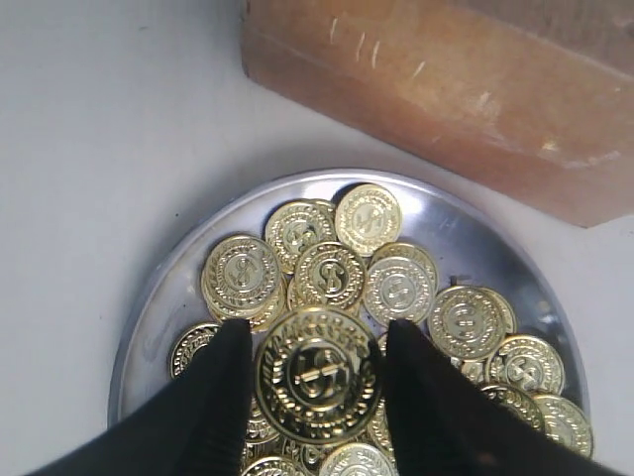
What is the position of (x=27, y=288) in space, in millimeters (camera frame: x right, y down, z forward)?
(-131, 32, 224)

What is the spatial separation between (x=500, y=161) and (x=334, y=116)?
8.5cm

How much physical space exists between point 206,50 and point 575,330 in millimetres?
235

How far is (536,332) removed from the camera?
0.745 feet

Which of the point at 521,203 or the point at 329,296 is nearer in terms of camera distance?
the point at 329,296

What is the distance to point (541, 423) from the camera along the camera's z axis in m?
0.210

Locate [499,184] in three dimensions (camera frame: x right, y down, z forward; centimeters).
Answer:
(9.2, -1.7, 24.5)

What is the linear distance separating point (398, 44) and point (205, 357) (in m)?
0.134

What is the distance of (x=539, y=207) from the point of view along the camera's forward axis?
251mm

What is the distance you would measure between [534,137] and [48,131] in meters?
0.224

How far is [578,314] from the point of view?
24.2 cm

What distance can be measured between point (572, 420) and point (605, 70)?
14.6 centimetres

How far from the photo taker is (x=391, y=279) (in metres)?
0.233

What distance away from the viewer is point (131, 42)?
25.9 centimetres

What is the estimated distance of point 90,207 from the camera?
0.236 metres

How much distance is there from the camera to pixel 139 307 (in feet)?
0.703

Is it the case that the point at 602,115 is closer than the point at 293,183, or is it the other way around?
the point at 602,115

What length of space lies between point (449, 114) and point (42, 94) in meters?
0.199

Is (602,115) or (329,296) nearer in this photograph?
(602,115)

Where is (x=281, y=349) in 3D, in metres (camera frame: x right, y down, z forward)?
(-0.009, 0.034, 0.127)

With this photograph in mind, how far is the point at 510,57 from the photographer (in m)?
0.163

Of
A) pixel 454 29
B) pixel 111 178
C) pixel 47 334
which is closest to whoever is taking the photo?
pixel 454 29

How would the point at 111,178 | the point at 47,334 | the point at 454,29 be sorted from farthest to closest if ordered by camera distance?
the point at 111,178 > the point at 47,334 > the point at 454,29
